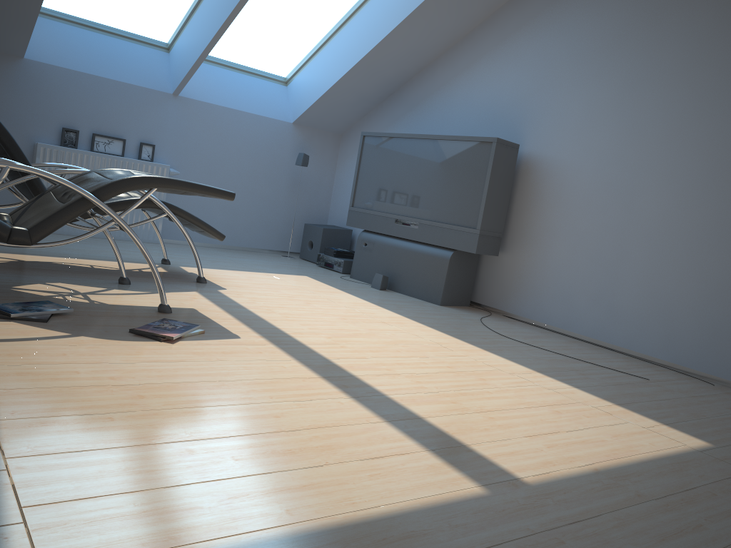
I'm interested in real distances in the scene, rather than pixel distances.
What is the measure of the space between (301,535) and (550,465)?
102 centimetres

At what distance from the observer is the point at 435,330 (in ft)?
13.8

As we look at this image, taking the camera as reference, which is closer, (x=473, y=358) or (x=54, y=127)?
(x=473, y=358)

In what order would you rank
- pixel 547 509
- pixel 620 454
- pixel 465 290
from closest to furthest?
1. pixel 547 509
2. pixel 620 454
3. pixel 465 290

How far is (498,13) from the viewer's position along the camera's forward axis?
5706 millimetres

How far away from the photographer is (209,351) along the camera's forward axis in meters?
2.79

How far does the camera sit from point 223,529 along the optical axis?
1.39m

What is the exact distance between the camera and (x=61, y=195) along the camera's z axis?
11.3 ft

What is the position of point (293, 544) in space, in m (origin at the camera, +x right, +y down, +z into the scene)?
(-0.16, 0.59, 1.38)

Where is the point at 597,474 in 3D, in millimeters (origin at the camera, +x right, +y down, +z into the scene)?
(768, 664, 2099)

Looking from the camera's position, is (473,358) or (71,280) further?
(71,280)

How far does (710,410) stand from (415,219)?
119 inches

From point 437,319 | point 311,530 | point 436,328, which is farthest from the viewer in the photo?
point 437,319

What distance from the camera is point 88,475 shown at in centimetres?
153

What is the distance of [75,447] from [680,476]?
1960 mm

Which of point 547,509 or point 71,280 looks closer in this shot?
point 547,509

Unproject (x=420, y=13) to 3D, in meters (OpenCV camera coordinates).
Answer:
(0.49, -2.32, 5.64)

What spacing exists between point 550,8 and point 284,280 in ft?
10.4

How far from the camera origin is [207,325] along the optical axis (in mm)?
3274

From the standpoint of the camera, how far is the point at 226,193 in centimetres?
356

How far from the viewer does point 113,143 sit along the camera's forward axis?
6.06m

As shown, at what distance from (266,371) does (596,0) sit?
4.05 meters

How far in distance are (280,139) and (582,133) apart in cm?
346
